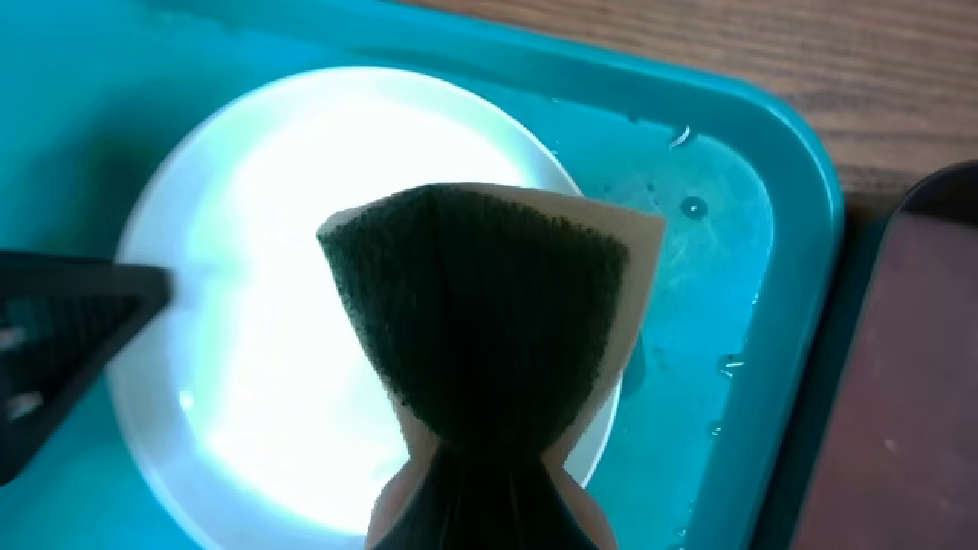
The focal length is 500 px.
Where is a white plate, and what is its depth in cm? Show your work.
Location: (255, 417)
Edges: (167, 509), (429, 78)
Span in pixels = √((429 - 167)² + (509 - 78)²) = 504 px
Actual span ≈ 19.0 cm
Depth = focal length × actual span / span in pixels = 500 × 19.0 / 504 = 18.8 cm
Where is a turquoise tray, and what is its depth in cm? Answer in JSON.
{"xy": [677, 144], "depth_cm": 17.2}
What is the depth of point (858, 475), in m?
0.164
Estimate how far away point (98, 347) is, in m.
0.166
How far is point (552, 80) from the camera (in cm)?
17.6
